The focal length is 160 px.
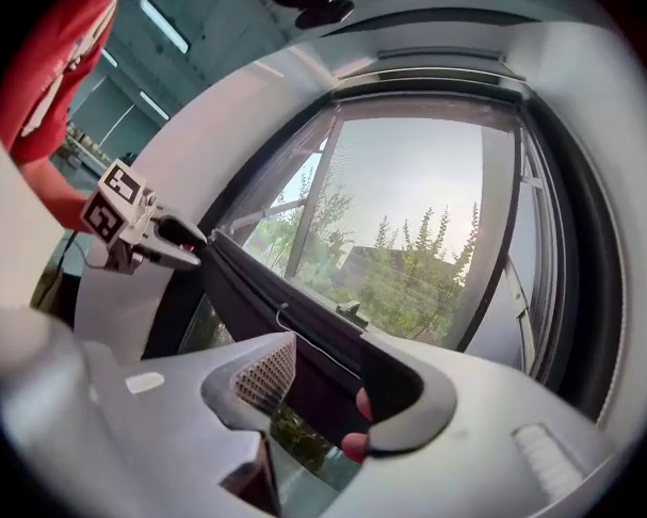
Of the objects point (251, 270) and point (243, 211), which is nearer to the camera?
point (251, 270)

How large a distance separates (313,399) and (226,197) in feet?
1.639

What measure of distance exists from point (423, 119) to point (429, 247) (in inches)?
17.97

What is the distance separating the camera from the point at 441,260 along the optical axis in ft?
1.337

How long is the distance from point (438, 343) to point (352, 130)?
33.11 inches

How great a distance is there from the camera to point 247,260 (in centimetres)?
28.4

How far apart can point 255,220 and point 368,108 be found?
60.6 cm

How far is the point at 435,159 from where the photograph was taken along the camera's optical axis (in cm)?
40.2

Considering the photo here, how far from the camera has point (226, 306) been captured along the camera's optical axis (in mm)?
273

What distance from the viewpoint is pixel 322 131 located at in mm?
556

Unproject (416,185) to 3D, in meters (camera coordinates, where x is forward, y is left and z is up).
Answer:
(0.443, -0.292, 0.229)

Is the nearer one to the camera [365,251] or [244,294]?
[244,294]

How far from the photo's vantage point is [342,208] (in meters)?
0.588

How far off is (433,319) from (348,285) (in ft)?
0.985

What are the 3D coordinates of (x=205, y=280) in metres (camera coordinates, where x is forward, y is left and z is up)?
(0.346, 0.288, -0.055)

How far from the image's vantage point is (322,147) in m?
0.588

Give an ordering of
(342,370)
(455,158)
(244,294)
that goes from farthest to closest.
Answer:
(455,158)
(244,294)
(342,370)

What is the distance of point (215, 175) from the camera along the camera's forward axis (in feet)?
1.225

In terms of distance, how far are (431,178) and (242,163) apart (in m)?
0.579

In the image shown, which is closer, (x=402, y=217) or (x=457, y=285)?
(x=457, y=285)

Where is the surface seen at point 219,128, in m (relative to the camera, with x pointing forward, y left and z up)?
(0.316, 0.281, 0.346)

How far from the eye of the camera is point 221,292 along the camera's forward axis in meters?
0.294

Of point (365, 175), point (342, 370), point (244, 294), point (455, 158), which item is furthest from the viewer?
point (365, 175)
